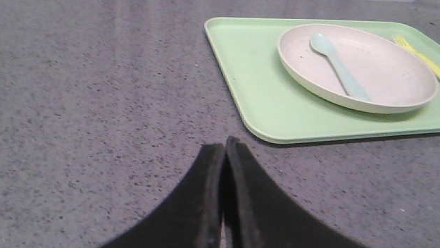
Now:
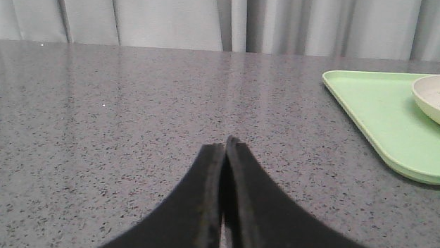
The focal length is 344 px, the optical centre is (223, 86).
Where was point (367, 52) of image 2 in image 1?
out of view
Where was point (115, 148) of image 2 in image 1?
out of view
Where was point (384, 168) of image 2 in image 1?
[245, 130]
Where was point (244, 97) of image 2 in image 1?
[126, 54]
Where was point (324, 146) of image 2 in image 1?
[198, 110]
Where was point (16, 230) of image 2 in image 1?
out of view
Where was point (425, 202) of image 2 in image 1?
[271, 161]
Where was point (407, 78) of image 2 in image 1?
[280, 23]
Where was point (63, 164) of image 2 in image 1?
out of view
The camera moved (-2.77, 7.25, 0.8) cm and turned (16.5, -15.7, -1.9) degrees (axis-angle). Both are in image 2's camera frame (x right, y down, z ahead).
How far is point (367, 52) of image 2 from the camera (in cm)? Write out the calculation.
Same point in image 1: out of view, so can't triangulate
Depth ≈ 65.4 cm
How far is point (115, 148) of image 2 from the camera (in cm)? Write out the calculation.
Same point in image 1: out of view, so can't triangulate
Depth ≈ 30.9 cm
